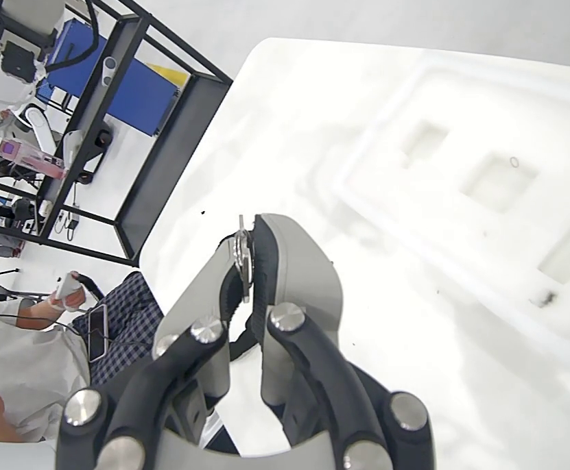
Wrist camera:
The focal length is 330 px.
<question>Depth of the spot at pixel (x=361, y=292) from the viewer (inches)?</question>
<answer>That's 16.2 inches.</answer>
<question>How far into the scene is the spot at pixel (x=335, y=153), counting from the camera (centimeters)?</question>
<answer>Estimated at 49.6 centimeters.</answer>
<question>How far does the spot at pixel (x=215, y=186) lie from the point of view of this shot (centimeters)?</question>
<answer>Depth: 66.2 centimeters.</answer>
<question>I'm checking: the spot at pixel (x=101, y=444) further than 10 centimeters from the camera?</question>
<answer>No.</answer>
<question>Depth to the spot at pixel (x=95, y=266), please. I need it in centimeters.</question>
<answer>Maybe 230.7 centimeters.</answer>
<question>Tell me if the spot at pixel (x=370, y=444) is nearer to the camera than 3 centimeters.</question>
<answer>No.</answer>
